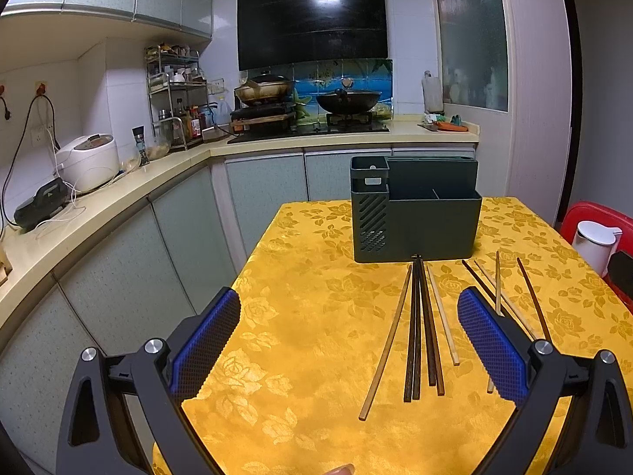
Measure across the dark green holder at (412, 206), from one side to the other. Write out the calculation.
Real size ≈ 16.1 cm
Opposite edges: (415, 157), (418, 254)
Size in the image = √((418 - 415)² + (254 - 157)²) = 97 px
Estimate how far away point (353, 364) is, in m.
0.27
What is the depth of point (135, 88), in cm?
89.9
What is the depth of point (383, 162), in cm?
44.1
